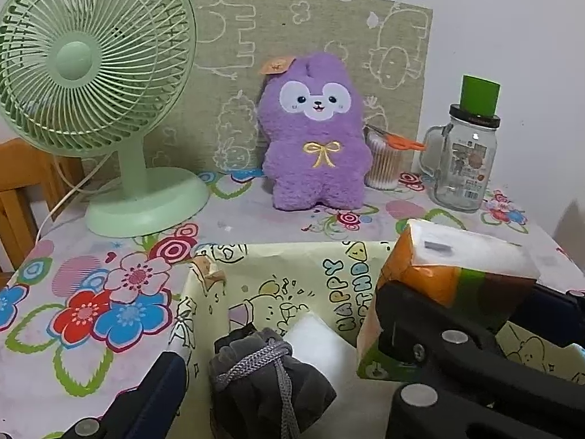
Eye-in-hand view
the orange-green tissue pack distance from lens (inches): 4.1
the purple plush toy vs the green desk fan nearer: green desk fan
grip width for the purple plush toy (inches): 4.7
